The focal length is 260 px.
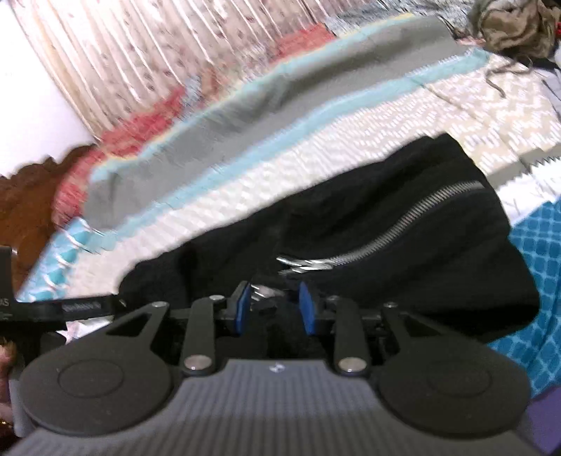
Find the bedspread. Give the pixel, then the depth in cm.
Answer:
(316, 147), 39.2 cm

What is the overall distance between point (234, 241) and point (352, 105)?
32.6cm

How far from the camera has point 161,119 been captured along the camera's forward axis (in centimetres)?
102.0

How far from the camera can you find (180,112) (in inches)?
38.45

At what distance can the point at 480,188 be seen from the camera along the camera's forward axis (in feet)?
0.42

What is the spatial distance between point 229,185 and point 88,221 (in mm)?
722

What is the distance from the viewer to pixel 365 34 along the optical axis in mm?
511

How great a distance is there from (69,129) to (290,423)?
5.935ft

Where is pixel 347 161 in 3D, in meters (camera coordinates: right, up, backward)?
(0.085, 0.077, -0.310)

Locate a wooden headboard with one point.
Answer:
(27, 196)

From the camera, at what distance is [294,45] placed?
33.86 inches

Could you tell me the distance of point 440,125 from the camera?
0.26m

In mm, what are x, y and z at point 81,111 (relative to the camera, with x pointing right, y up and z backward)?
(-1247, 711, -1198)

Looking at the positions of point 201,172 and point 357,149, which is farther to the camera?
point 201,172

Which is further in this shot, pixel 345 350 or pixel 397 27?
pixel 397 27

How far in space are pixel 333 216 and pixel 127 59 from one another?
153.0 cm

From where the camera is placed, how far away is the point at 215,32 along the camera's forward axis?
102.6 cm

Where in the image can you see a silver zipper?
(403, 224)

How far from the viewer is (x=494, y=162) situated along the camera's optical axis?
0.17m

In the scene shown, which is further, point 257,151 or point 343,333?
point 257,151

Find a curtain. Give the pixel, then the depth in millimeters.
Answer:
(140, 52), 1049 millimeters

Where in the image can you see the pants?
(385, 228)
